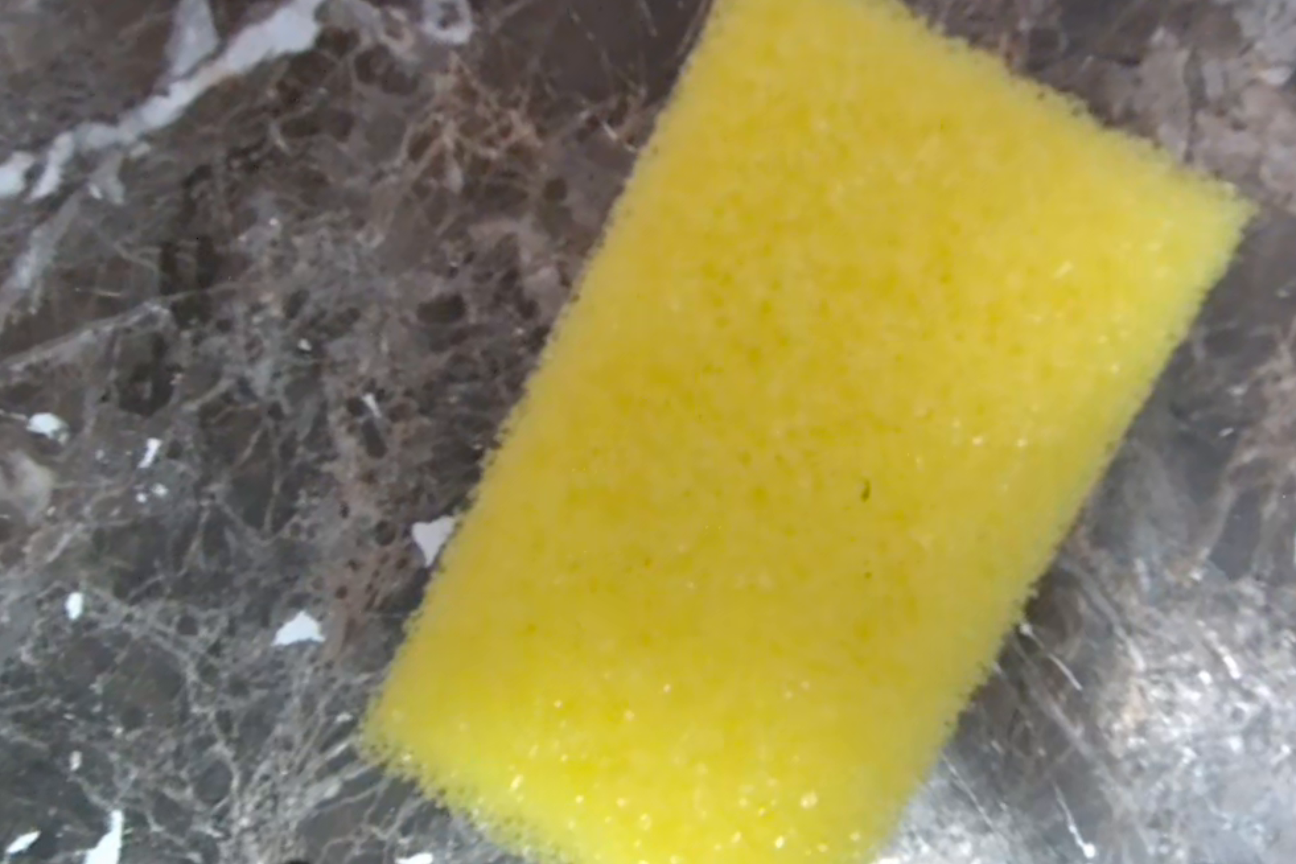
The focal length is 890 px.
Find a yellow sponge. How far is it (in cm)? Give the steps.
Position in the image: (901, 276)
Opposite edges: (548, 348), (1016, 616)
Size in the image = √((1016 - 548)² + (616 - 348)²) = 539 px
Actual size ≈ 6.7 cm
Distance from the camera = focal length · actual size / size in the image = 890 · 6.7 / 539 = 11.1 cm
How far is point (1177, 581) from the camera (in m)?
0.128
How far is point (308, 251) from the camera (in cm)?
14.2
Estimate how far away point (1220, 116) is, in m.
0.123
